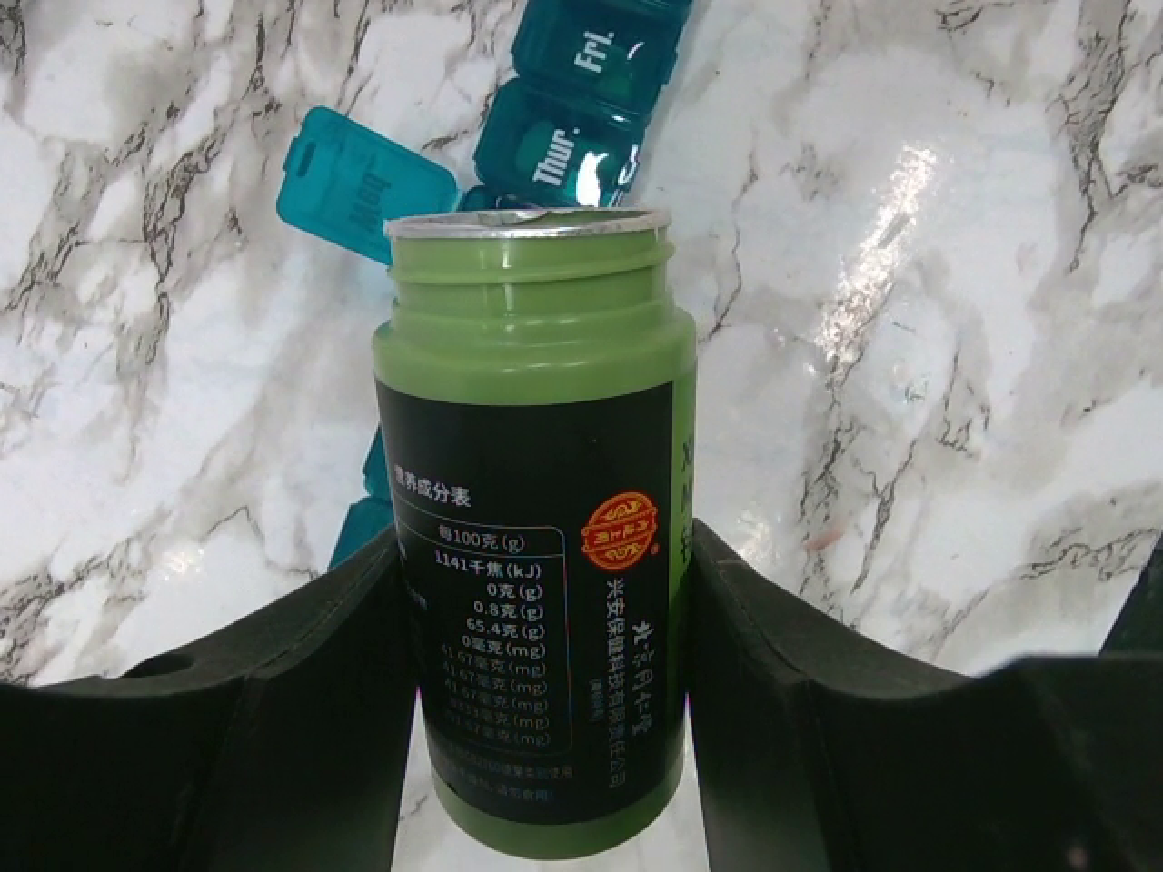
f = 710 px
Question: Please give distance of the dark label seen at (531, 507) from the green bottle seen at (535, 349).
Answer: 2.1 cm

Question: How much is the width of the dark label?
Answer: 3.9 cm

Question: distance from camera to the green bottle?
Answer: 9.0 cm

